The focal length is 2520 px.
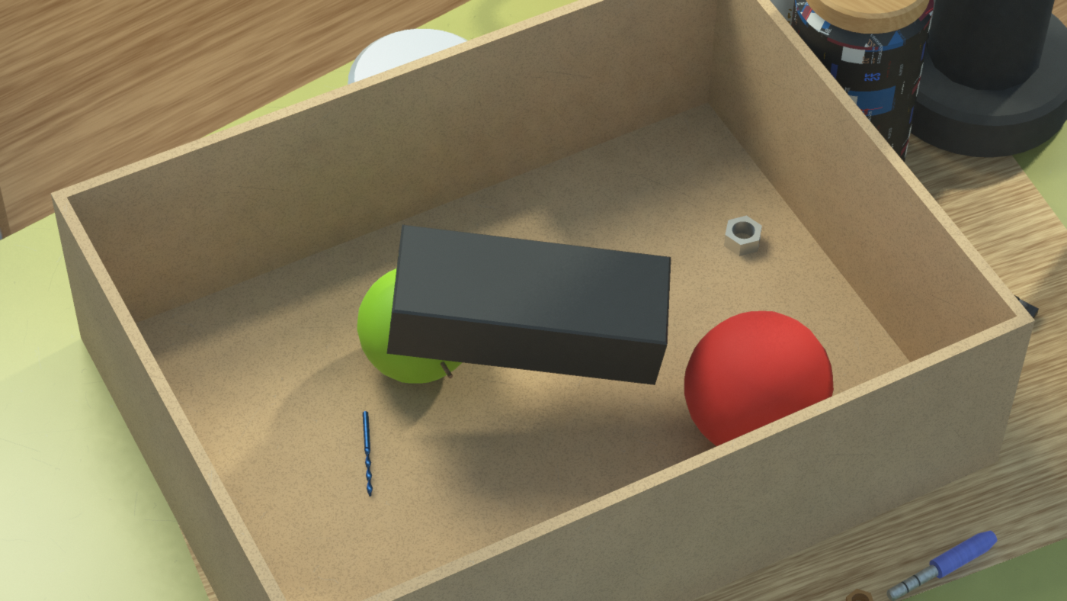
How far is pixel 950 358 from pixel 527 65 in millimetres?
305

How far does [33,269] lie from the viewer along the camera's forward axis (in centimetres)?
141.1

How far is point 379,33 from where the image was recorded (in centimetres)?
265.5

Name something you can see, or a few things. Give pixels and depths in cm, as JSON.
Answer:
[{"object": "plug", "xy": [946, 563], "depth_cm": 128.3}, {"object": "nut", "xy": [742, 227], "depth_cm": 142.6}]

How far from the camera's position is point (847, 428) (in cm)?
122.8

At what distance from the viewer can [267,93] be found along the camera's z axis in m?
2.600

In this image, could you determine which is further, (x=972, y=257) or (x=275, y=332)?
(x=275, y=332)

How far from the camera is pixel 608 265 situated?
4.229 ft

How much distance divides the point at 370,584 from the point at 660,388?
197 millimetres

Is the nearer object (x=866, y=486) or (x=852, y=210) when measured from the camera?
(x=866, y=486)

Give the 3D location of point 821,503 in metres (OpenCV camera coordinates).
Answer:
(0.145, 0.102, 1.272)

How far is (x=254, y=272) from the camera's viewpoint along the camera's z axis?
1.402 m

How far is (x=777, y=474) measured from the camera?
1227 mm

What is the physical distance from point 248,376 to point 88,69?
132.4 centimetres

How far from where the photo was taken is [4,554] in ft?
4.239

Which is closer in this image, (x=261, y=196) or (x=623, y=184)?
(x=261, y=196)

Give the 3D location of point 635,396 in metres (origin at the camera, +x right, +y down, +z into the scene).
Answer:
(0.055, 0.051, 1.356)
